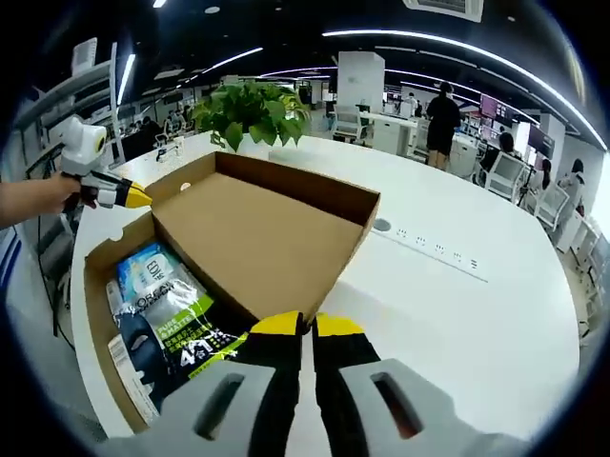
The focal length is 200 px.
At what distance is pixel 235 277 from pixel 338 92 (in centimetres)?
581.5

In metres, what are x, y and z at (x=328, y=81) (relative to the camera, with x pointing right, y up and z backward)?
(0.665, 4.245, -4.799)

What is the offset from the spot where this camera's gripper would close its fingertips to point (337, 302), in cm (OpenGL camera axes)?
(3.0, -4.4, -11.6)

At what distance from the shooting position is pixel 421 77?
4088 mm

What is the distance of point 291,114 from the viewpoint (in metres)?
0.523

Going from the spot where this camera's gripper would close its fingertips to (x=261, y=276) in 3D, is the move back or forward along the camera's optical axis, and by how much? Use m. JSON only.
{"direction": "forward", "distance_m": 0.045}

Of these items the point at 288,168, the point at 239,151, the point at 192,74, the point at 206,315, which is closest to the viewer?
the point at 206,315

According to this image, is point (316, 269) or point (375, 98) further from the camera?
point (375, 98)

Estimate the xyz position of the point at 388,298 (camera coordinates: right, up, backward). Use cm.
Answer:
(11.2, -10.0, -24.4)

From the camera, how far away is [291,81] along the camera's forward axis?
16.674 ft

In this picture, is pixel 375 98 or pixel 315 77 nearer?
pixel 375 98

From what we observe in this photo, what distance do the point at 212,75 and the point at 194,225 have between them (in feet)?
23.075

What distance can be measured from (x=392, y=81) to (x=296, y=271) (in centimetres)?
678.4

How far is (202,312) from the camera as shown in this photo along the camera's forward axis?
163 mm

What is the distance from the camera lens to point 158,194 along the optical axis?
0.262m

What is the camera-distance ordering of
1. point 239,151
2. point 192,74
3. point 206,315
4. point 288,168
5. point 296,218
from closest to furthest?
point 206,315
point 296,218
point 288,168
point 239,151
point 192,74

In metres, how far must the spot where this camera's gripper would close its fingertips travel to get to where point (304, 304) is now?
0.027

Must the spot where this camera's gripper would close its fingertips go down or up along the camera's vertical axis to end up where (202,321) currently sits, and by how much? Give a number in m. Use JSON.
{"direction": "down", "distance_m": 0.035}

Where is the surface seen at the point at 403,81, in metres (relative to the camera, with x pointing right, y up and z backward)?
(2.985, 4.390, -4.417)

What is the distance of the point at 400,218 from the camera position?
401 millimetres

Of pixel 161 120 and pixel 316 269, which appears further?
pixel 161 120

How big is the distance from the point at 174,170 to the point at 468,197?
2.631 feet

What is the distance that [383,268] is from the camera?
0.288 m

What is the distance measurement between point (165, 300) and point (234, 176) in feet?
0.718

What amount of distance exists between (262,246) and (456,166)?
2909mm

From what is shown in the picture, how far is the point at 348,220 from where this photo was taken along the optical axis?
226 mm

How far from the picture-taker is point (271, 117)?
48.9 centimetres
